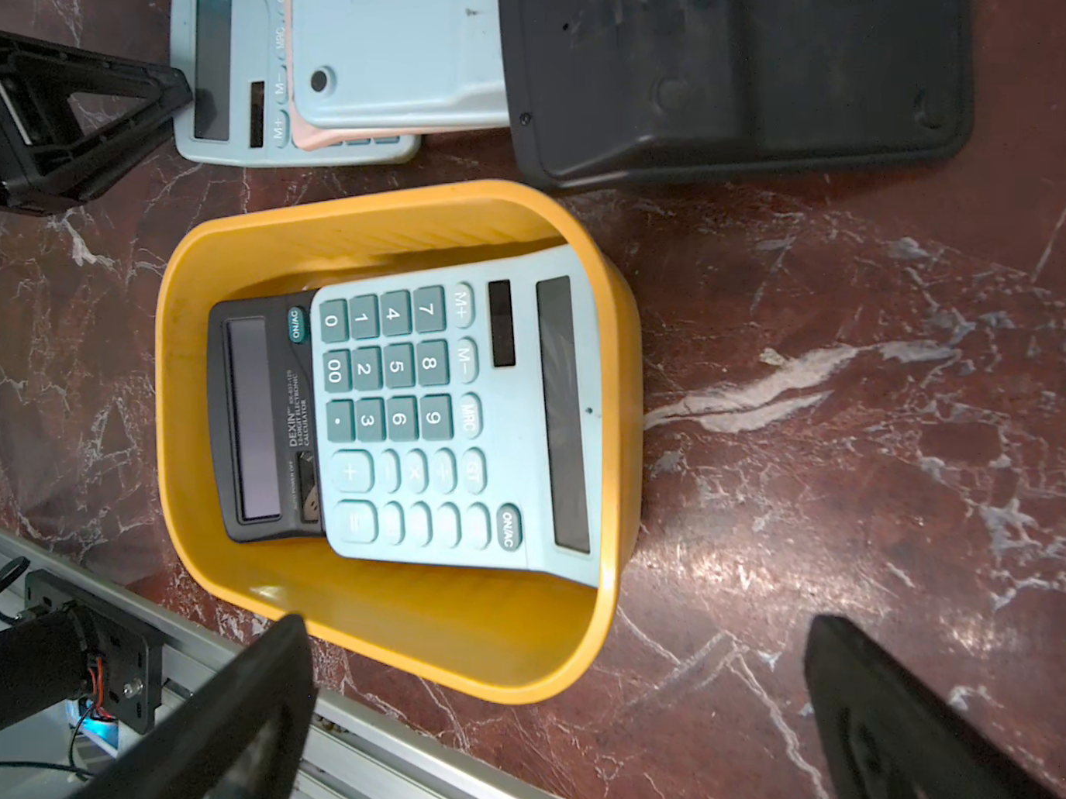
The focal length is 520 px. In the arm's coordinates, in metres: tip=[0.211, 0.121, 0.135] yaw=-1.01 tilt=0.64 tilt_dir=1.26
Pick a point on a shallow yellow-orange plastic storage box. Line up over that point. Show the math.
Shallow yellow-orange plastic storage box: at (493, 632)
Going straight down, the gripper lands at: (697, 486)
Gap right in the image ~ -0.068 m
Gap up in the image ~ -0.050 m
Image right, in the arm's axes = (cos(yaw), sin(yaw)) = (cos(-1.01), sin(-1.01)) = (0.532, -0.847)
Image up, in the arm's axes = (-sin(yaw), cos(yaw)) = (0.847, 0.532)
Move = gap right * image right + gap up * image up = -0.068 * (0.532, -0.847) + (-0.050) * (0.847, 0.532) = (-0.079, 0.031) m
Goal = tip + move = (0.211, 0.121) + (-0.079, 0.031) = (0.132, 0.152) m
Distance to move = sqrt((-0.079)**2 + 0.031**2) = 0.085 m
Already lined up (within 0.02 m)? 0.085 >= 0.02, so no
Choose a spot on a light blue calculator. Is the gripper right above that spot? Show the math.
Light blue calculator: at (229, 48)
Going straight down, the gripper lands at: (697, 486)
Gap right in the image ~ -0.246 m
Gap up in the image ~ 0.204 m
Image right, in the arm's axes = (cos(yaw), sin(yaw)) = (cos(-1.01), sin(-1.01)) = (0.532, -0.847)
Image up, in the arm's axes = (-sin(yaw), cos(yaw)) = (0.847, 0.532)
Move = gap right * image right + gap up * image up = -0.246 * (0.532, -0.847) + 0.204 * (0.847, 0.532) = (0.042, 0.317) m
Goal = tip + move = (0.211, 0.121) + (0.042, 0.317) = (0.253, 0.438) m
Distance to move = sqrt(0.042**2 + 0.317**2) = 0.320 m
Lined up (within 0.02 m)? 0.320 >= 0.02, so no
